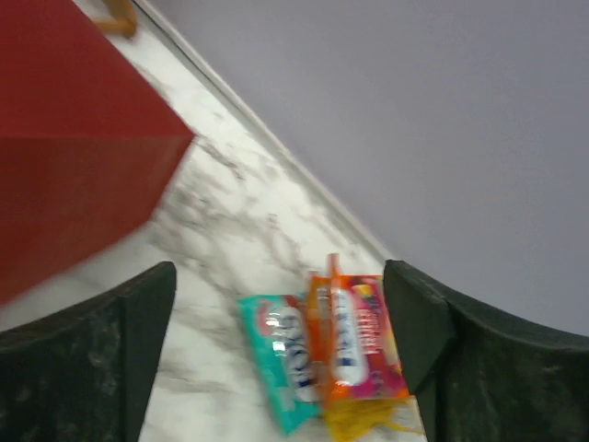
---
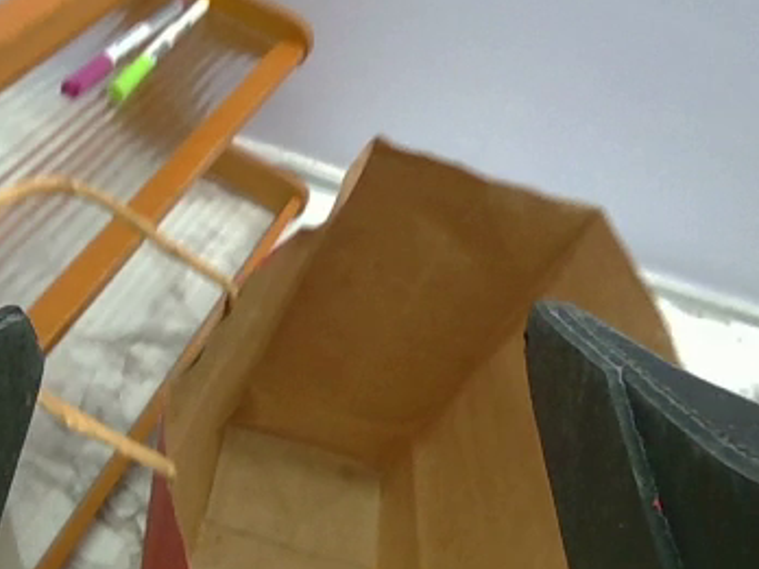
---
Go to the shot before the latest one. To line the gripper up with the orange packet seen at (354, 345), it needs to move 6.2 centimetres to the right.
